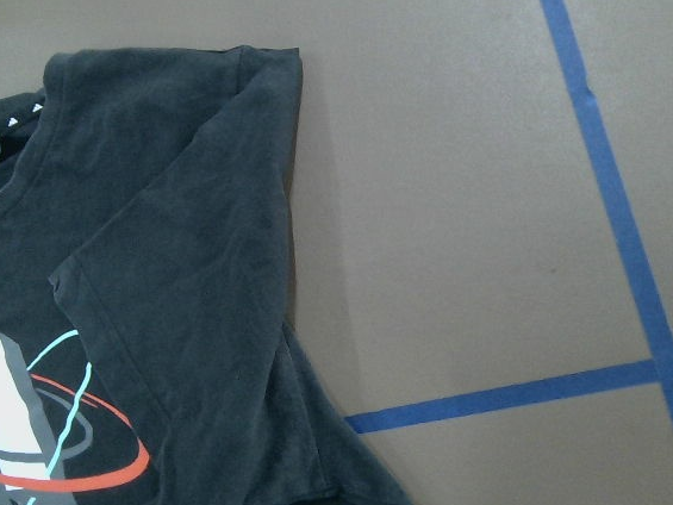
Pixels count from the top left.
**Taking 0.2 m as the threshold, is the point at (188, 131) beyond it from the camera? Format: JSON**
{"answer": true}

